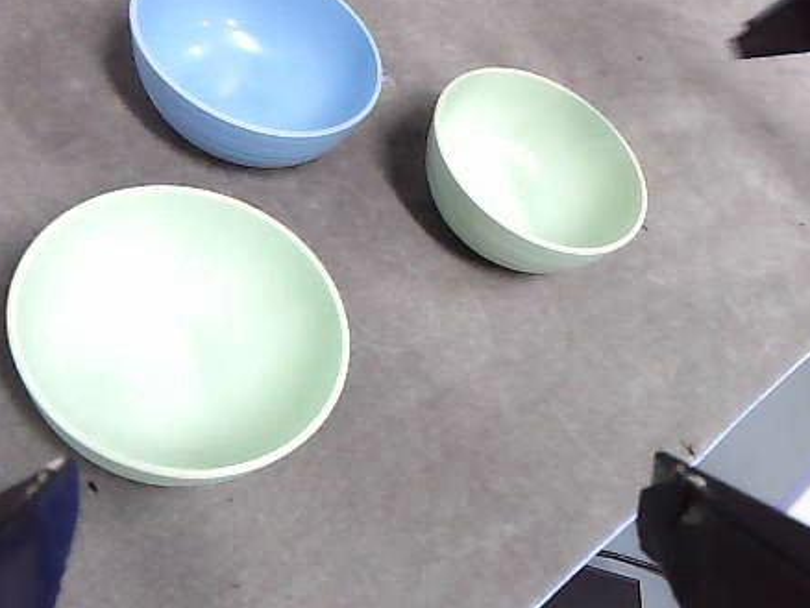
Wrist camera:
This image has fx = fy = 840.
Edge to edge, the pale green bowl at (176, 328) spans 138mm.
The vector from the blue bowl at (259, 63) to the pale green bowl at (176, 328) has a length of 194mm.
